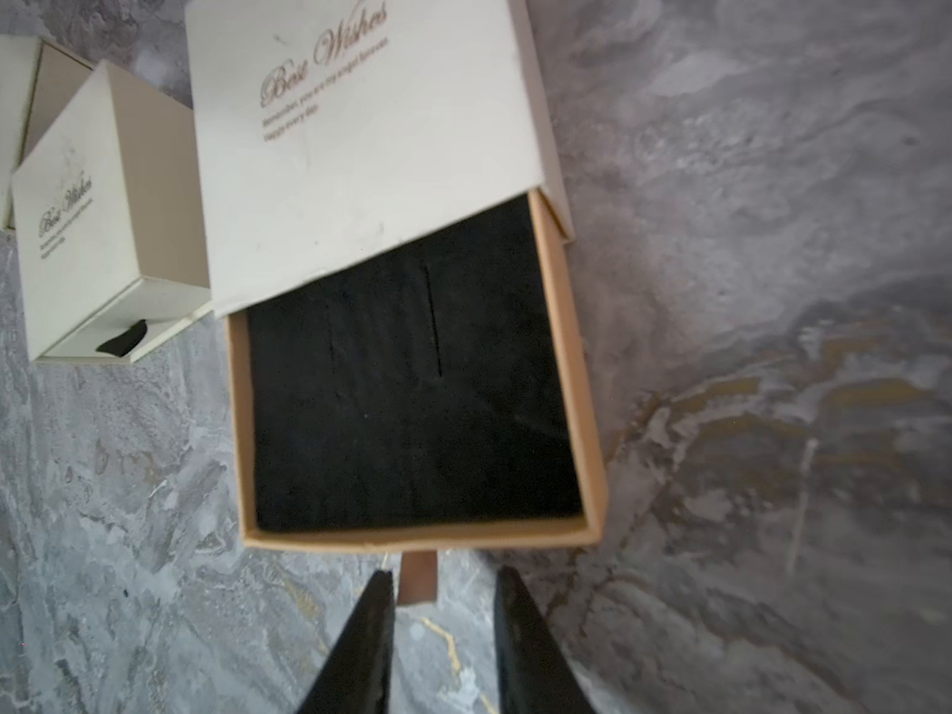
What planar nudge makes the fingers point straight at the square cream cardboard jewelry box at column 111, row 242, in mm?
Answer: 113 millimeters left; 60 millimeters up
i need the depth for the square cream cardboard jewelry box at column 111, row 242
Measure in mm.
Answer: 137 millimeters
